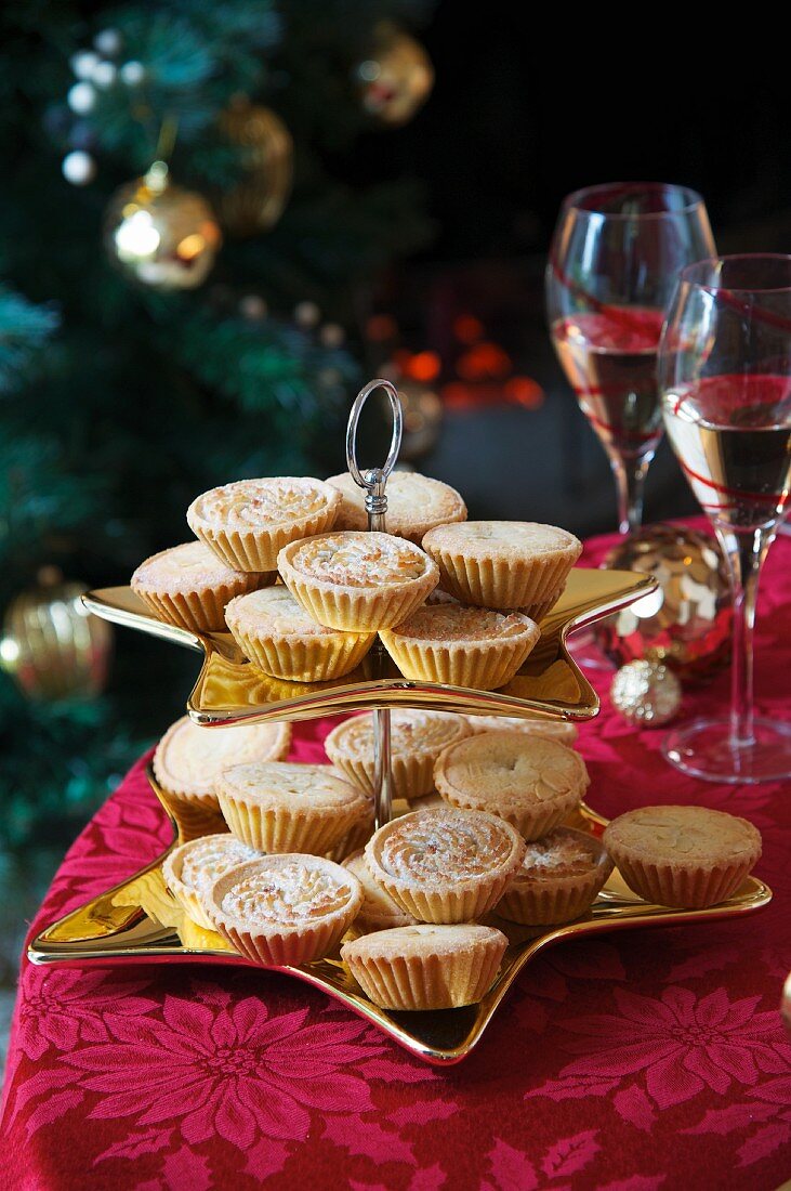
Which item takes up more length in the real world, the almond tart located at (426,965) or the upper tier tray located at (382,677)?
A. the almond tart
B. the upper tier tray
B
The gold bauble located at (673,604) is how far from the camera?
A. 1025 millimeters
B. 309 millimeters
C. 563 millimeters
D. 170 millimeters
A
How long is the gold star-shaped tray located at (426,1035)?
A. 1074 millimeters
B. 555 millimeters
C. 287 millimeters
C
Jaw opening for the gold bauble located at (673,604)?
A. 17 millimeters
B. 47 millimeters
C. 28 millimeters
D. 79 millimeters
D
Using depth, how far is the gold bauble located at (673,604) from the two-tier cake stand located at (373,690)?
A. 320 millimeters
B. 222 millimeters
A
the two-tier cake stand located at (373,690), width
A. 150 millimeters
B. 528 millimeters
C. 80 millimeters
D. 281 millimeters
D
